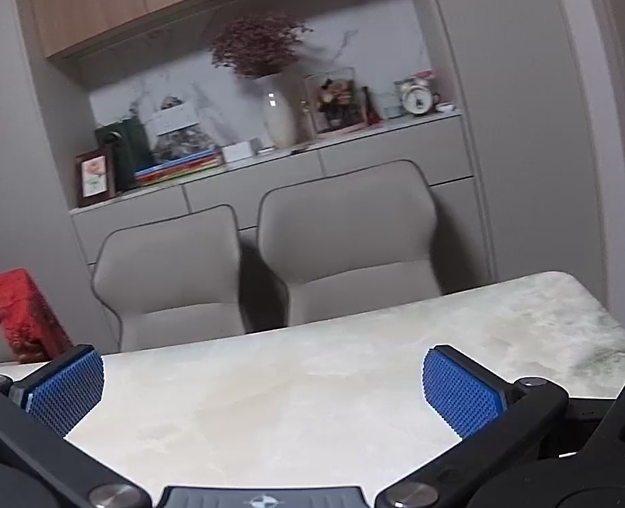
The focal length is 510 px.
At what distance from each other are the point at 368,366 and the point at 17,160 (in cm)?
144.7

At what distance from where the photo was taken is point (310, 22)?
61.05 inches

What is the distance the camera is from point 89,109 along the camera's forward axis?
5.492 ft

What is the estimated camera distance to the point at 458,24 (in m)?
1.27

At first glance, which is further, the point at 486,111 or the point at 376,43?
the point at 376,43

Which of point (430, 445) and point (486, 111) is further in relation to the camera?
point (486, 111)

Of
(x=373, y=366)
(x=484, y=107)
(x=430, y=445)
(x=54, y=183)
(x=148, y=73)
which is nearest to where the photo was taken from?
(x=430, y=445)

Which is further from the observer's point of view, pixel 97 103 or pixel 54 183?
pixel 97 103

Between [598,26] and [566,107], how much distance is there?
264mm

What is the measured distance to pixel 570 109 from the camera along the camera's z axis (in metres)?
1.29

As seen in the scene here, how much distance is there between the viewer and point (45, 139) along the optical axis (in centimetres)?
143.4

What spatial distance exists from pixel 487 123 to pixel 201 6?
0.98m

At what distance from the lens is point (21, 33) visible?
135.2 centimetres

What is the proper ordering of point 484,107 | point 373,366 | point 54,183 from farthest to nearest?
point 54,183
point 484,107
point 373,366

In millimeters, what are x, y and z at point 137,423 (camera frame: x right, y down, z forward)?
(-196, 197, 536)

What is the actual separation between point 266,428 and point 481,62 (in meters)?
1.19

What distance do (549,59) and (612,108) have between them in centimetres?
23.4

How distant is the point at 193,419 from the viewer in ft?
1.72

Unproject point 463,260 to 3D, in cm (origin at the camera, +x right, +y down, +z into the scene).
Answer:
(44.1, 2.1, 143.4)

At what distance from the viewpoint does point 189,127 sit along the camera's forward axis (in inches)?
64.77

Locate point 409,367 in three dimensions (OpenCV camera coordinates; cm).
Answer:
(10.4, 12.1, 52.8)

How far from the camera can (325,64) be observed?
5.158 feet

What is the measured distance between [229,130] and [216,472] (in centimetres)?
137.2
